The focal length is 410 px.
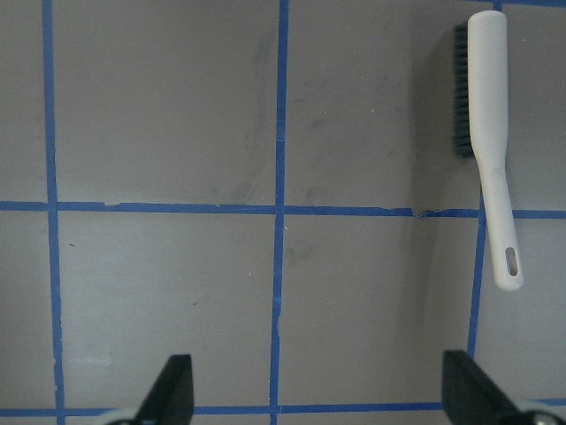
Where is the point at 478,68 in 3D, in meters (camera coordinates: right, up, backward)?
(0.190, 0.143, -0.403)

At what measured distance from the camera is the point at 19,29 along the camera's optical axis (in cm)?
41.3

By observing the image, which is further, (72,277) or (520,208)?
(520,208)

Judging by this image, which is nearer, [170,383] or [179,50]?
[170,383]

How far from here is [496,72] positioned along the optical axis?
404 millimetres

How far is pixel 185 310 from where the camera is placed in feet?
1.52

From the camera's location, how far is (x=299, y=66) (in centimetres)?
43.9

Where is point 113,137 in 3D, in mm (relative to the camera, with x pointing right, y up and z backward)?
(-180, 81, -433)

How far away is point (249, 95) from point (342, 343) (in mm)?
302

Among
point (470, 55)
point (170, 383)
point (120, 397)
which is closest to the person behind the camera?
point (170, 383)

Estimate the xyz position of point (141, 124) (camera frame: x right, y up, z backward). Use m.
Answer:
(-0.151, 0.095, -0.434)

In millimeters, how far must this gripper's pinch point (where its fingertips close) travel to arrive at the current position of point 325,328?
329

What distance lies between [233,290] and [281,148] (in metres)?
0.17

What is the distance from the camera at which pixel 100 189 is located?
0.44 m

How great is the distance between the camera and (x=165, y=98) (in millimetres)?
432

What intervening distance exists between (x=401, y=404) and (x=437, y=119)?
1.114 feet

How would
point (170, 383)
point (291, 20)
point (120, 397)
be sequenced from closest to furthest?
point (170, 383) → point (291, 20) → point (120, 397)

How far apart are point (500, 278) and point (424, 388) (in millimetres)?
184

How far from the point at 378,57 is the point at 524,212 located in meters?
0.25

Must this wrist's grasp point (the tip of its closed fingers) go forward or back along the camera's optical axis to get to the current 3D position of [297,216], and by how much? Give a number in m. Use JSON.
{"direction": "forward", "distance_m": 0.299}

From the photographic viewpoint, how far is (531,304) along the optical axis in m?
0.49

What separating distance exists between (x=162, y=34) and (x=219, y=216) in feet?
0.65

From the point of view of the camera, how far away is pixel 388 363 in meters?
0.49

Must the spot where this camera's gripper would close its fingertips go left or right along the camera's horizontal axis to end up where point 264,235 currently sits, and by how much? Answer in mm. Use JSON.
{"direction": "left", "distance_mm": 34}

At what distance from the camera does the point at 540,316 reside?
1.633 feet

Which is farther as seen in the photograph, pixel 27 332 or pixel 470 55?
pixel 27 332

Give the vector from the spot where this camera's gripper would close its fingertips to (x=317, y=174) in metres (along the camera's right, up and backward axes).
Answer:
(0.025, 0.101, -0.295)
